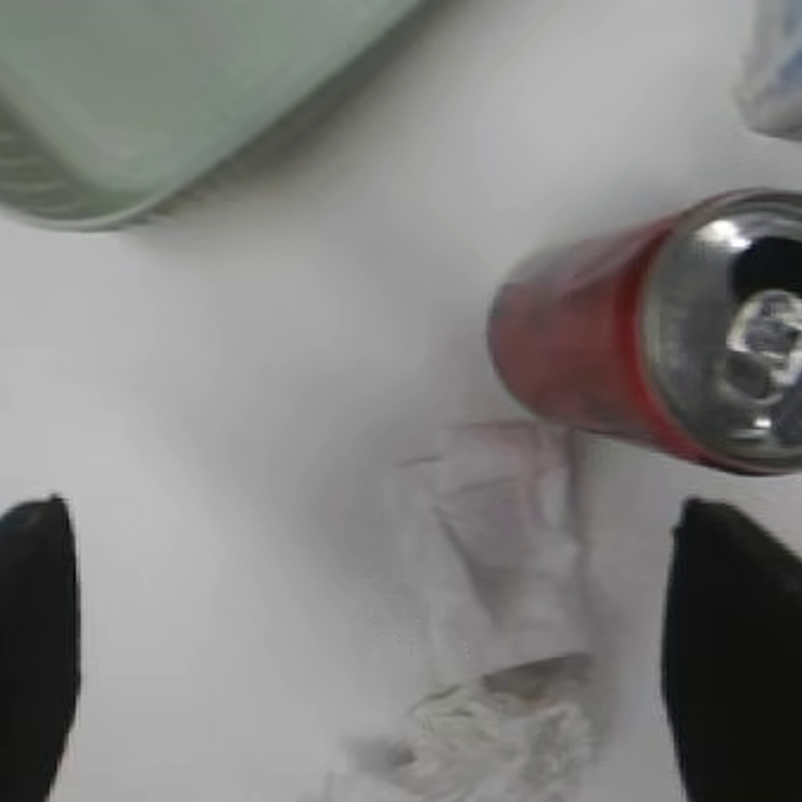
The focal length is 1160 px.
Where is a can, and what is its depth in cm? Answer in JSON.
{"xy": [729, 333], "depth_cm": 22.0}
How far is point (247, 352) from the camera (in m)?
0.361
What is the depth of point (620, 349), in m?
0.231
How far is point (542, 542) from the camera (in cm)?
35.4
